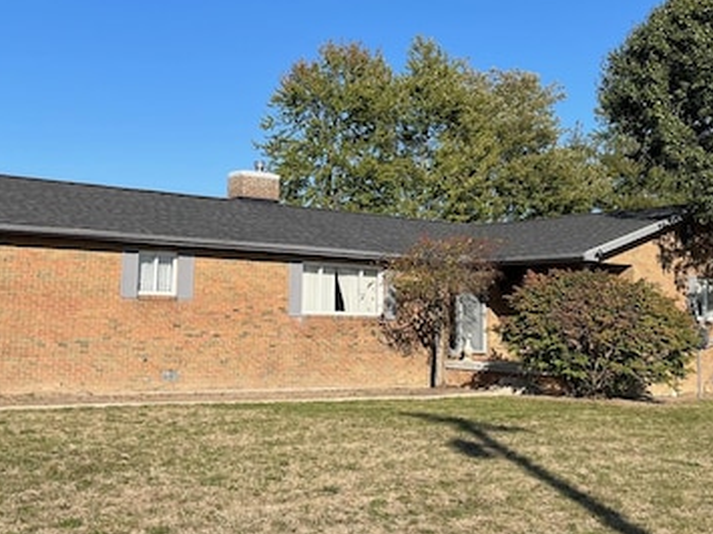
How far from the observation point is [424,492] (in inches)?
329

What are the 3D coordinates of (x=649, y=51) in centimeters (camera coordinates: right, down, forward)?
(705, -522, 2182)

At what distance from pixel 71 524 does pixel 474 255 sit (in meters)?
13.2

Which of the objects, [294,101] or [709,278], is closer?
[709,278]

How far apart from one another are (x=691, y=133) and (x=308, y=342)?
31.4 ft

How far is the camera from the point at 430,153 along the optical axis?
150ft

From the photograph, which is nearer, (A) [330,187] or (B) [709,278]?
(B) [709,278]

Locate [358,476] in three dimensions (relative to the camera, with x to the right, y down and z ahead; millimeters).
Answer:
(10, 2057, 8974)

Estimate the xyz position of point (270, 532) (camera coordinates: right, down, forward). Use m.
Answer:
(-0.65, 1.98, 6.77)

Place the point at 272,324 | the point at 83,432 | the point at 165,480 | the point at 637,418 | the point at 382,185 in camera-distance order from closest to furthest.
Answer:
1. the point at 165,480
2. the point at 83,432
3. the point at 637,418
4. the point at 272,324
5. the point at 382,185

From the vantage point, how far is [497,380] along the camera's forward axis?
810 inches

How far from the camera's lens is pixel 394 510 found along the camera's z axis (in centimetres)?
760

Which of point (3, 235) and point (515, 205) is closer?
point (3, 235)

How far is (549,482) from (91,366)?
977cm

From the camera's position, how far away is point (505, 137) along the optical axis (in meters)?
48.6

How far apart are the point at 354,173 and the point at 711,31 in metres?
25.6

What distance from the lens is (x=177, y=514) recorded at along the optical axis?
7.19 m

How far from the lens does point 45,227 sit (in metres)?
15.3

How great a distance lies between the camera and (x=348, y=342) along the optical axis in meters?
19.4

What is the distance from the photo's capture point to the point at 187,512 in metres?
7.27

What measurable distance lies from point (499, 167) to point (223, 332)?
103ft

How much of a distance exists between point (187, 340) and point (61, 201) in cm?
378

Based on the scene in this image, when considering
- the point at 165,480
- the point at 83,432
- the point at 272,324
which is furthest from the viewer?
the point at 272,324
